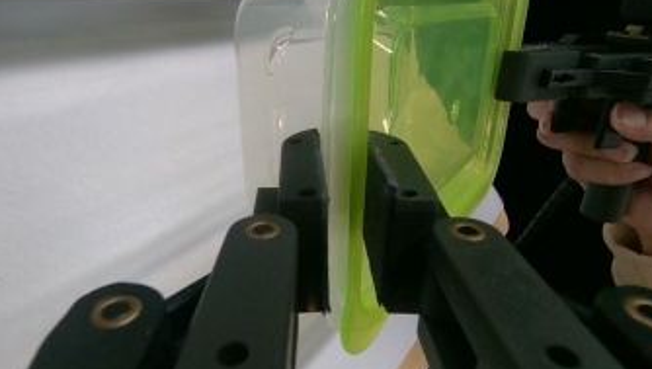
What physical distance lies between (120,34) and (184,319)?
0.784ft

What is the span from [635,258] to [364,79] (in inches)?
12.37

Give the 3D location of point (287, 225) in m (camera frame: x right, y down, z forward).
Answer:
(-0.007, 0.007, 0.076)

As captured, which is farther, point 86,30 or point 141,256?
point 86,30

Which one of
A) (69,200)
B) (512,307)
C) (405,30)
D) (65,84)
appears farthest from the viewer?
(65,84)

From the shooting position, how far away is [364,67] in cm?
9.6

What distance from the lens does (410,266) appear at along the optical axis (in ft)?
0.284

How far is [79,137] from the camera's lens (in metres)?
0.209

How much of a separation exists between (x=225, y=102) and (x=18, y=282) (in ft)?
0.529

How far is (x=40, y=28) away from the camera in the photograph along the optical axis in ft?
0.713

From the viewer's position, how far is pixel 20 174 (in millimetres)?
184

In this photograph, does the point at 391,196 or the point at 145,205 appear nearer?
the point at 391,196

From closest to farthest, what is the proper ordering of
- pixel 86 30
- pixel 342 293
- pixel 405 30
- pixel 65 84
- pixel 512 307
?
pixel 512 307
pixel 342 293
pixel 405 30
pixel 65 84
pixel 86 30

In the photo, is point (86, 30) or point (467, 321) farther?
point (86, 30)

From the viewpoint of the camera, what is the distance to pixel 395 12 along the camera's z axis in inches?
6.59

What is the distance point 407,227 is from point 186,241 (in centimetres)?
16.9

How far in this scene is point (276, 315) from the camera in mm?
55

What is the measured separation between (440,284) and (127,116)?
0.699 feet

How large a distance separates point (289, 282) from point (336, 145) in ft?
0.155

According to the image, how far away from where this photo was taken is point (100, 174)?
209 mm

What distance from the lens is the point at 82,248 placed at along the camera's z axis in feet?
0.623

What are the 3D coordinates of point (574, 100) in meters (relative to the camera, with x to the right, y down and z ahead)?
(0.143, -0.049, 0.247)

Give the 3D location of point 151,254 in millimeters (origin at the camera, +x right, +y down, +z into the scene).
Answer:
(-88, 35, 209)
